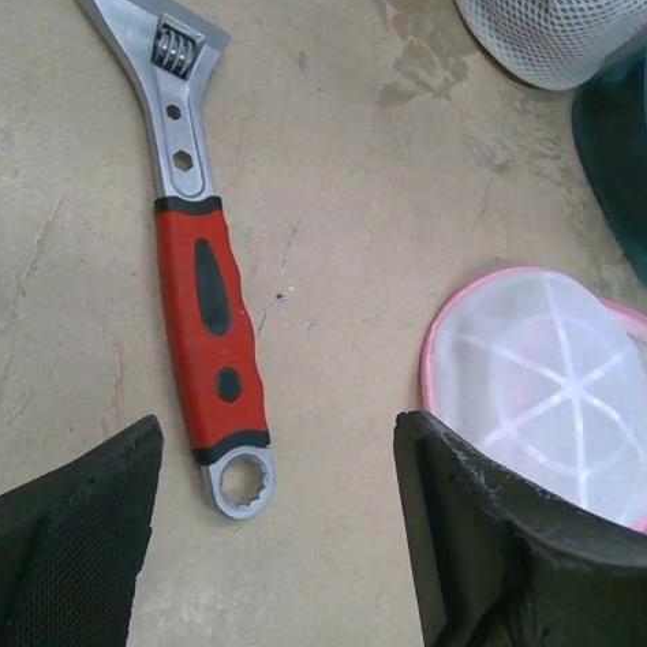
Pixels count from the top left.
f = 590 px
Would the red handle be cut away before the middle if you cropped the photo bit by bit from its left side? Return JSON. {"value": "yes"}
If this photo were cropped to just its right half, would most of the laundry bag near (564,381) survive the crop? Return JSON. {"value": "yes"}
